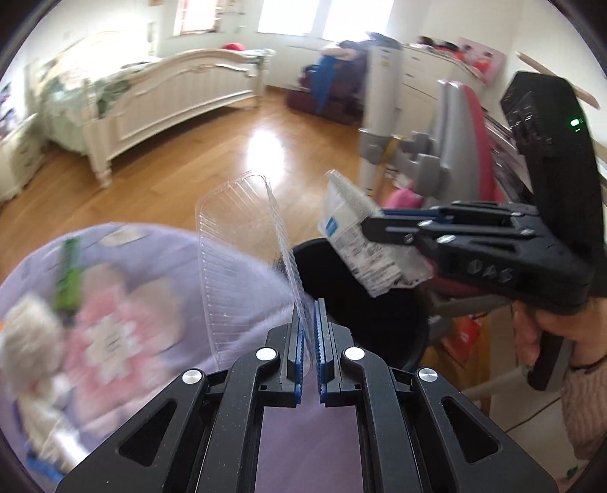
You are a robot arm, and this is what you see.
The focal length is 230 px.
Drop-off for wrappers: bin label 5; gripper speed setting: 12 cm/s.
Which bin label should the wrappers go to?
The wrappers should go to bin label 5.
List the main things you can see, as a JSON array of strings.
["clear plastic tray", "white wrapper", "black bin", "purple flower cloth", "green packet", "white bed", "wooden floor", "second black gripper", "person's hand"]
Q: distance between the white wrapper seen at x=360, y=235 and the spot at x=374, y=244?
1.2 centimetres
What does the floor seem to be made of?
Wood, or a wood-look material
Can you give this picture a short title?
Two grippers tidying in a bedroom
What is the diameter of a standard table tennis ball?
40 mm
